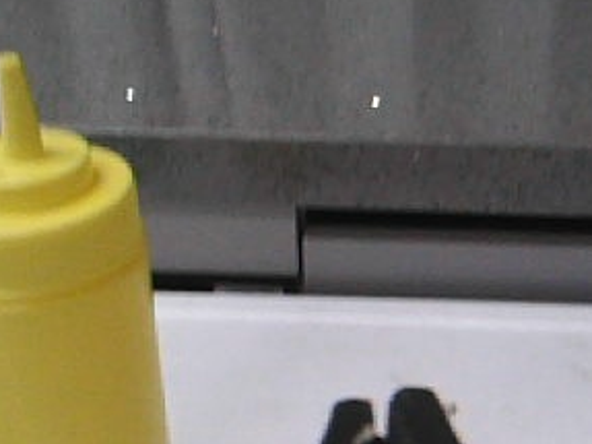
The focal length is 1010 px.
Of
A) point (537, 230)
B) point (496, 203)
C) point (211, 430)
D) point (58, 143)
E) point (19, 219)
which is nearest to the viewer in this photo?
point (19, 219)

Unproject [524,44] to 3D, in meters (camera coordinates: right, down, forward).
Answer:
(0.145, -0.113, 0.634)

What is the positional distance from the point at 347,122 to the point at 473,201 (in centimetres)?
7.7

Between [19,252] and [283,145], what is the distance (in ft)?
0.814

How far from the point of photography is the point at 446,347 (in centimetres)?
51.3

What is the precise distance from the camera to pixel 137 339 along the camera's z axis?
1.019 ft

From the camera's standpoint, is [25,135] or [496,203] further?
[496,203]

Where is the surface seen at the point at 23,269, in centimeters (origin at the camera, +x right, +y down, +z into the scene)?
(-7.3, 1.3, 28.1)

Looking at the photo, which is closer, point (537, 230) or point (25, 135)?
point (25, 135)

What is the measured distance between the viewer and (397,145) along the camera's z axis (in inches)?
19.88

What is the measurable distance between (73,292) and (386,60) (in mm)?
365

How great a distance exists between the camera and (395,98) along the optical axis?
0.557 m

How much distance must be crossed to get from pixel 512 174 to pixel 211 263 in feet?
0.582

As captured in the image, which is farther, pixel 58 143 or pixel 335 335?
pixel 335 335

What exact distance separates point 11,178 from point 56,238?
0.074 feet

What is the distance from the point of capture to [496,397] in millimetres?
475

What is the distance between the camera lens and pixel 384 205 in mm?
521

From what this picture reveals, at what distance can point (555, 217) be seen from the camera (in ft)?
1.822

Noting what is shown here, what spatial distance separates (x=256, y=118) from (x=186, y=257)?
9.3 centimetres

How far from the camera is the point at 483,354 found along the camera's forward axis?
1.659 feet

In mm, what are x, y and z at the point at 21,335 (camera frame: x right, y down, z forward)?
(-74, 31, 286)

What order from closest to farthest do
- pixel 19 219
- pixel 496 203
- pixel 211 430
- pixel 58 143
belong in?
pixel 19 219 < pixel 58 143 < pixel 211 430 < pixel 496 203

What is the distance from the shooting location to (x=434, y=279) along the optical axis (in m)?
0.559
